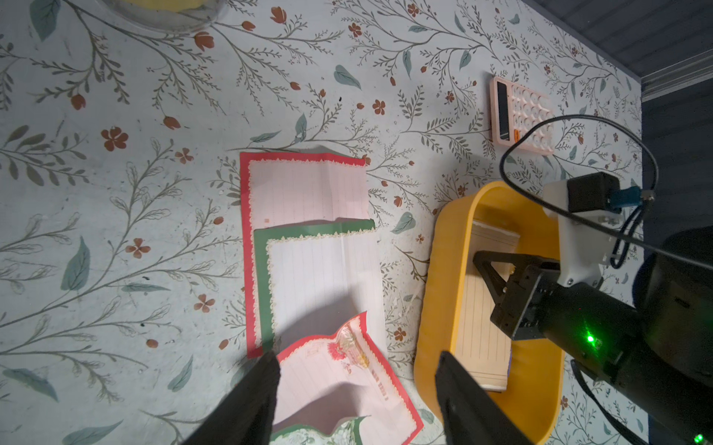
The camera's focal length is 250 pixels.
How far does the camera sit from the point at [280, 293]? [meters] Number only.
0.222
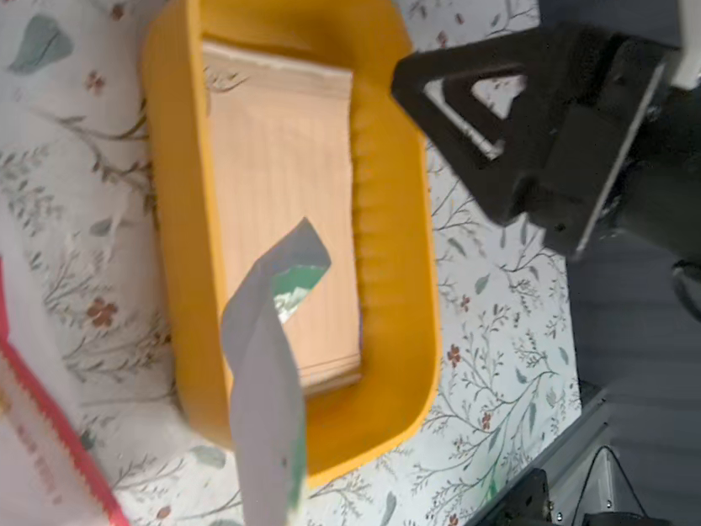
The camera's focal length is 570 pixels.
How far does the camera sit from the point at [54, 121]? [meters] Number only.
0.244
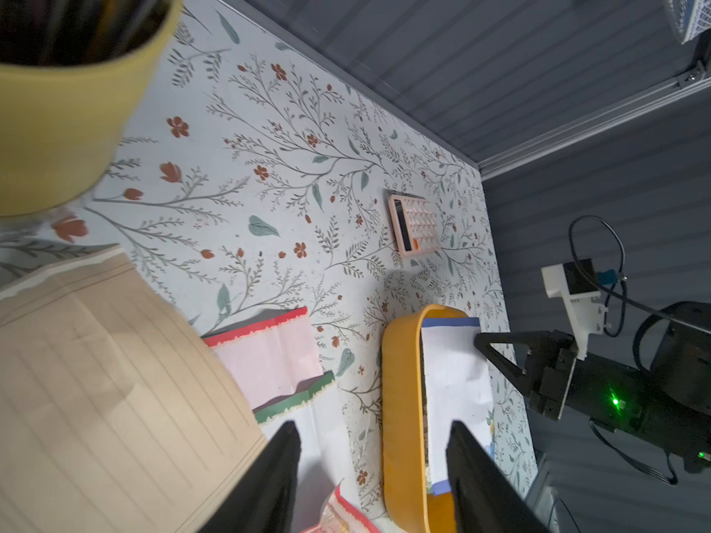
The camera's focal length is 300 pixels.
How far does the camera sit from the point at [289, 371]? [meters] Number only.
0.274
